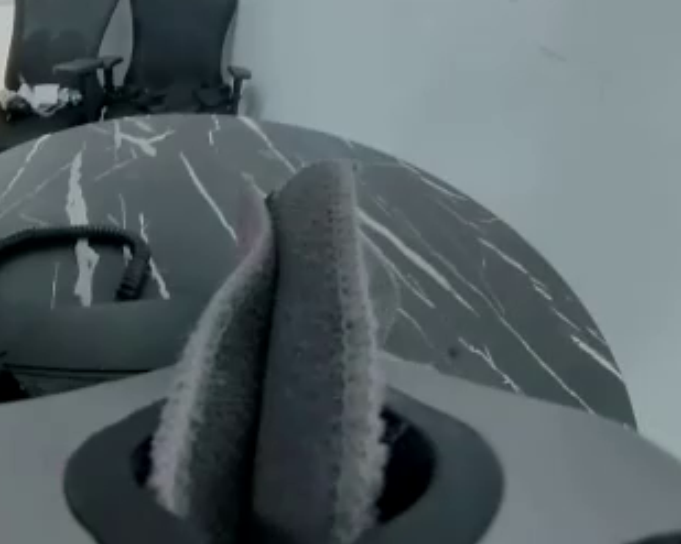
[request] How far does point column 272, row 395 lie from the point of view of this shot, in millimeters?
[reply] 83 mm
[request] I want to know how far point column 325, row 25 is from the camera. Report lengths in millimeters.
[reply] 870 mm
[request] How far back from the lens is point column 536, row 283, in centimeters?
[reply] 42.1 cm
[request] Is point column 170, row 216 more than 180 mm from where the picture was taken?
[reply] yes
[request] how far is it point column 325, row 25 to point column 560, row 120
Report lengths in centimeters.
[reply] 77.0 cm
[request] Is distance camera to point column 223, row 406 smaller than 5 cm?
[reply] no
